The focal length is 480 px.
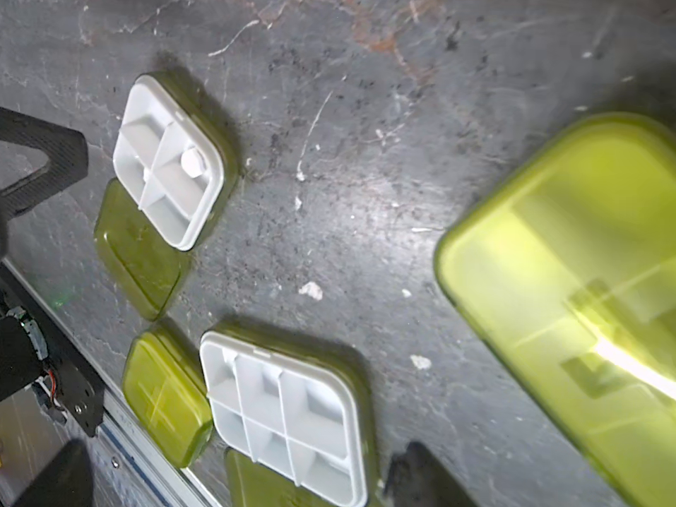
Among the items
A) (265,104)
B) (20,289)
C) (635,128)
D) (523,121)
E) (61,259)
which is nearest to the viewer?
(635,128)

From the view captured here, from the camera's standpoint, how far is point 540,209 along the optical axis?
5.53 inches

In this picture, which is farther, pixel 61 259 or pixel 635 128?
pixel 61 259

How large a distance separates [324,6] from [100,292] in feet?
0.88

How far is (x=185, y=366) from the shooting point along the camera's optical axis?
0.29m

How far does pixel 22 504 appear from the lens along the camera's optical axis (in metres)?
0.07

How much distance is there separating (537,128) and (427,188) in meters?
0.04

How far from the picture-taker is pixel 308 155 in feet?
0.64

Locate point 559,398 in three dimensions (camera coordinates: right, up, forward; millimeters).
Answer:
(61, -38, 157)

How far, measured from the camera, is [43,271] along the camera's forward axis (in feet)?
1.25

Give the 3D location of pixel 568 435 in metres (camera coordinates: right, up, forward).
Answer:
(0.065, -0.048, 0.161)

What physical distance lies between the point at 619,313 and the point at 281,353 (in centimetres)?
13.9

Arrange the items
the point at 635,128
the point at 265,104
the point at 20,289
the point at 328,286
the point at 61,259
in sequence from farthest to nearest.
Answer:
1. the point at 20,289
2. the point at 61,259
3. the point at 328,286
4. the point at 265,104
5. the point at 635,128

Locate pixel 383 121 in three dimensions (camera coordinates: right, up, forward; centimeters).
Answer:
(1.5, 4.5, 17.5)

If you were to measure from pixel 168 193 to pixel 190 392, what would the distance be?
12.0 cm

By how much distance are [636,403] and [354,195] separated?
0.10 m

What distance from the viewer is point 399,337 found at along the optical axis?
0.680 ft

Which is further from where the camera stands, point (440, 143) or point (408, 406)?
point (408, 406)

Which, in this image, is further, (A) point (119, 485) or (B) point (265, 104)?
(A) point (119, 485)

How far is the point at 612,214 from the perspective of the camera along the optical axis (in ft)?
0.44

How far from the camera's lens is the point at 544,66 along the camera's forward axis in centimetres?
14.5

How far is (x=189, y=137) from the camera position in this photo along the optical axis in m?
0.20

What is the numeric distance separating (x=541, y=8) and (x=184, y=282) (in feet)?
0.71
